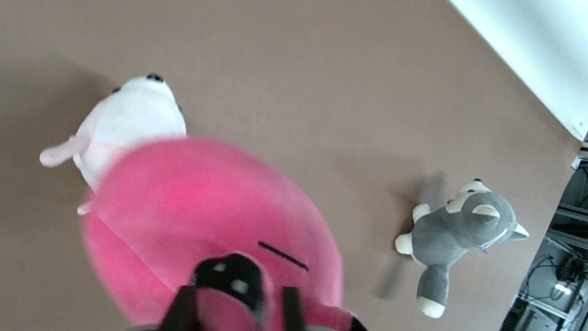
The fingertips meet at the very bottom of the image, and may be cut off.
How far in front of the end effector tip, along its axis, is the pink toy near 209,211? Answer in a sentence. The remaining forward travel before the fingers are even with the pink toy near 209,211 is 2 centimetres.
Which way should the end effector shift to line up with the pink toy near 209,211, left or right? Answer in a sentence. Relative to the gripper, the pink toy near 209,211 is on the left.
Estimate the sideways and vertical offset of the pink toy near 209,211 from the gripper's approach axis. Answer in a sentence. The in-plane displacement from the gripper axis to the pink toy near 209,211 amounts to 1 centimetre left and 4 centimetres up.
